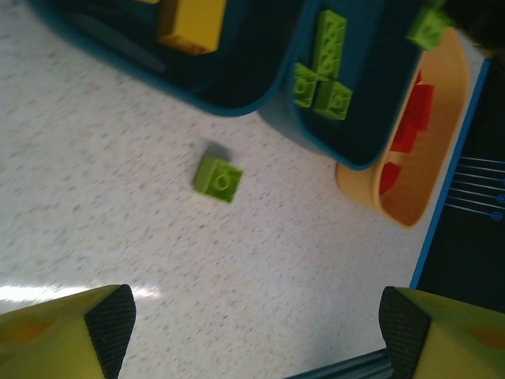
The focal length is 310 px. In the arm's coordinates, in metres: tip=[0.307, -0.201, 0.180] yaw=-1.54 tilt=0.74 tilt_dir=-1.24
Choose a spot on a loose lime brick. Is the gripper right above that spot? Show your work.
Loose lime brick: at (218, 178)
Going straight down, the gripper lands at: (101, 189)
Offset right in the picture ≈ 0.084 m
Offset up in the picture ≈ -0.001 m
Picture right, in the arm's axes = (cos(yaw), sin(yaw)) = (cos(-1.54), sin(-1.54)) = (0.031, -1.000)
Picture up, in the arm's axes = (-sin(yaw), cos(yaw)) = (1.000, 0.031)
Move = offset right * picture right + offset up * picture up = 0.084 * (0.031, -1.000) + (-0.001) * (1.000, 0.031) = (0.002, -0.084) m
Goal = tip + move = (0.307, -0.201) + (0.002, -0.084) = (0.309, -0.285) m
Length of the move = sqrt(0.002^2 + (-0.084)^2) = 0.084 m
Lined up (within 0.02 m)? 0.084 >= 0.02, so no
